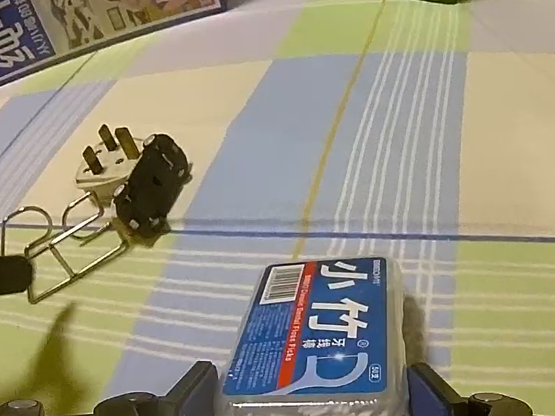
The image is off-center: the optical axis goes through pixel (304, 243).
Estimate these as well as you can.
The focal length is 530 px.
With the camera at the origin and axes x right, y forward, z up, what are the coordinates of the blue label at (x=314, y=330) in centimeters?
(0.1, 14.1, -2.3)
